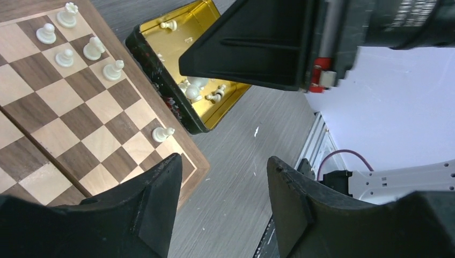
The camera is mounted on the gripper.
[request] How distant is the board at (87, 115) from the gripper fingertips?
[reply] About 18.3cm.
[request] Fingertips to the white pawn at (46, 36), what's the distance?
[reply] About 22.8cm.
[request] how far sideways is the gold tray at (195, 17) from the tool tip
[reply] 5.7cm left.
[request] how far left-right is the cream-white pawn at (112, 68) relative to the hand
[reply] 12.7cm left.
